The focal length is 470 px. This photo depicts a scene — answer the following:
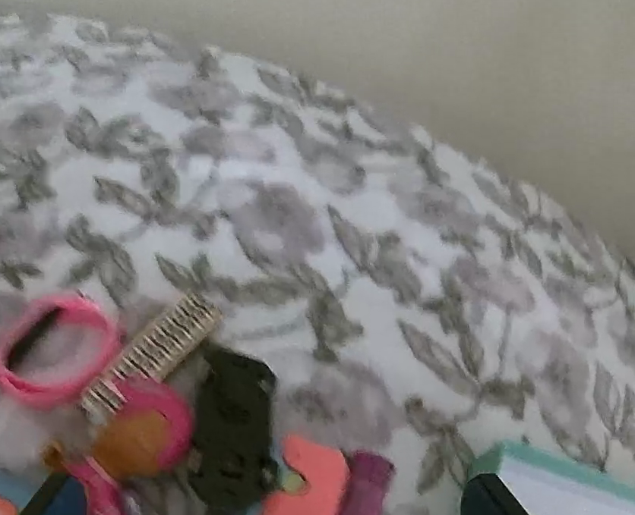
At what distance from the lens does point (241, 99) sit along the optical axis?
1.227 feet

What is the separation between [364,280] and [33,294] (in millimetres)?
190

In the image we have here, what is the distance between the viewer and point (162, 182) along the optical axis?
0.952ft

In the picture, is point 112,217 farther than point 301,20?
No

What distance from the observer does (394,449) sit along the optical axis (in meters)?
0.218

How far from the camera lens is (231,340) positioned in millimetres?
232

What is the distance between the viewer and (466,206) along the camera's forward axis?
361 millimetres

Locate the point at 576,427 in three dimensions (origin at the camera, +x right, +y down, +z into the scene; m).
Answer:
(0.174, 0.102, 0.259)

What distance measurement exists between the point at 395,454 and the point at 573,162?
1.191 ft

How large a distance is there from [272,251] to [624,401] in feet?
0.912

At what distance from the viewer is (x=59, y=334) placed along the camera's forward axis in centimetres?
20.7

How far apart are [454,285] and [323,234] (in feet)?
0.299

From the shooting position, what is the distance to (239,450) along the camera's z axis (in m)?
0.171

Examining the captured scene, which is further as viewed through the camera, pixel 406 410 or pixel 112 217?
pixel 112 217

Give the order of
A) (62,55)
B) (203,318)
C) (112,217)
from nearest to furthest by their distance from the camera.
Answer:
(203,318) → (112,217) → (62,55)

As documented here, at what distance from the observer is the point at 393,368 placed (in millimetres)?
246

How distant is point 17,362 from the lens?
7.32 inches

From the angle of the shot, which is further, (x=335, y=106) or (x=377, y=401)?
(x=335, y=106)

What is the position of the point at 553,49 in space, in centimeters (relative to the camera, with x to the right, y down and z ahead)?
(21.7, -20.0, 36.2)

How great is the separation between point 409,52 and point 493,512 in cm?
41.3

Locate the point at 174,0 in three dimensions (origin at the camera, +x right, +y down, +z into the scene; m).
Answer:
(-0.140, -0.282, 0.428)

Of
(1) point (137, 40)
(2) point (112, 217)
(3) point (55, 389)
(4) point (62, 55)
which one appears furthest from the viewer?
(1) point (137, 40)

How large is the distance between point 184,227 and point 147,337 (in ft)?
0.279
